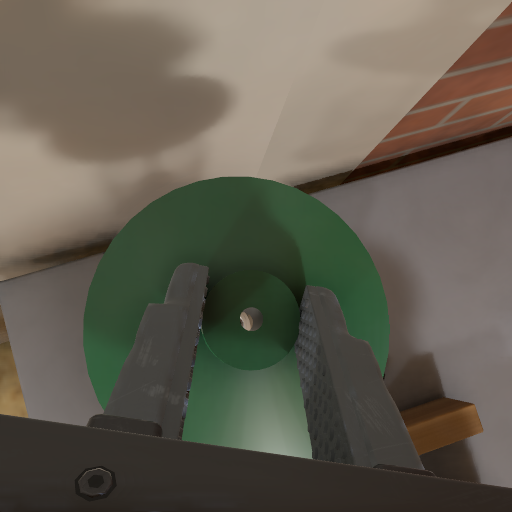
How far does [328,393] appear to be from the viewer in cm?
10.3

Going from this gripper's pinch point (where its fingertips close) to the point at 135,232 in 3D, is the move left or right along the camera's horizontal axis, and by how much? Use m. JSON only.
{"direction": "left", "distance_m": 0.043}

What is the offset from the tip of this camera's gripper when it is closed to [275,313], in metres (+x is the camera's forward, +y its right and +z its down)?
(-0.007, 0.008, 0.003)

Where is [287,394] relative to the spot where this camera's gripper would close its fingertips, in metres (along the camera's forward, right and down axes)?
(0.006, 0.012, 0.033)

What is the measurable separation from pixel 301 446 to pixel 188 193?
0.101m

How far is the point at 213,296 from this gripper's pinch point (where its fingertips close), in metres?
0.015

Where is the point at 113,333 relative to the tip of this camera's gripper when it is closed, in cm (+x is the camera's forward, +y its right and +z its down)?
(0.5, -4.9, 1.2)

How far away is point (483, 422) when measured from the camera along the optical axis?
1.738 ft

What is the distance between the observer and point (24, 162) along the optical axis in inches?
11.76

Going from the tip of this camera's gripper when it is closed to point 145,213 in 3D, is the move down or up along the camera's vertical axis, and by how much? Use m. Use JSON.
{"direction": "up", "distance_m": 0.031}

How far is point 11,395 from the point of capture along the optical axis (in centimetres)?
111.7

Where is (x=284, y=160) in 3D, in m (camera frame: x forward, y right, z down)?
(0.467, 0.030, -0.099)

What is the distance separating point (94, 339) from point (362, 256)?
4.12 inches

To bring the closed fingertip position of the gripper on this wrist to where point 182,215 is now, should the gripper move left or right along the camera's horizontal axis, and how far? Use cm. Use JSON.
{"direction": "left", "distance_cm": 2.6}

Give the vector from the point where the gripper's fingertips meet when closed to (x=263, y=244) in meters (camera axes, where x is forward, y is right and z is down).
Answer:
(0.014, 0.004, -0.019)

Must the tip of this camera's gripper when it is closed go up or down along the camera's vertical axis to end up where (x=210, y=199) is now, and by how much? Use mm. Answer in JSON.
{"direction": "up", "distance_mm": 37}

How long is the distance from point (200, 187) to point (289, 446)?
0.329ft

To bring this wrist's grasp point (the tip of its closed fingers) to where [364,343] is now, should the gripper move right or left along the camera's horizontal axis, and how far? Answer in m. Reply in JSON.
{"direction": "right", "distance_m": 0.031}

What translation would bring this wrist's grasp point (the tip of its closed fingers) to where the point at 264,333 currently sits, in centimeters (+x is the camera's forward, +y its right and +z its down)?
(-0.8, 0.4, 1.0)

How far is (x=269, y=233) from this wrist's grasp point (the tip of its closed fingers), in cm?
3.0
